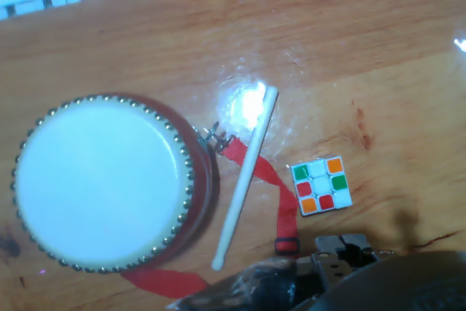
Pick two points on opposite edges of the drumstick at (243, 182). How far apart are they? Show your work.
Actual size: about 22.8 cm
Endpoints: (216, 269), (273, 87)
Apparent size = sqrt((273 - 216)^2 + (269 - 87)^2) = 191 px
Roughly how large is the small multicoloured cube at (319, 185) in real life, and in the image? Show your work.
Actual size: about 5.5 cm
Endpoints: (296, 192), (346, 179)
Apparent size = sqrt((346 - 296)^2 + (192 - 179)^2) = 52 px
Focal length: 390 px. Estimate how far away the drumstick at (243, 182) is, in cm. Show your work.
Depth = focal length * actual size / apparent size = 390 * 22.8 / 191 = 46.6 cm
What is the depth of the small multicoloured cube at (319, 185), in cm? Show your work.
Depth = focal length * actual size / apparent size = 390 * 5.5 / 52 = 41.2 cm
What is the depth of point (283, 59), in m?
0.473
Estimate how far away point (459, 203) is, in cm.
47.5
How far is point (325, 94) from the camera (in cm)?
47.3
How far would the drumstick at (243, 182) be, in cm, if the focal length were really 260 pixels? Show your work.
Depth = focal length * actual size / apparent size = 260 * 22.8 / 191 = 31.0 cm
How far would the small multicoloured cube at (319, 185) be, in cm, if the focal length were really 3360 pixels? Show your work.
Depth = focal length * actual size / apparent size = 3360 * 5.5 / 52 = 355.4 cm
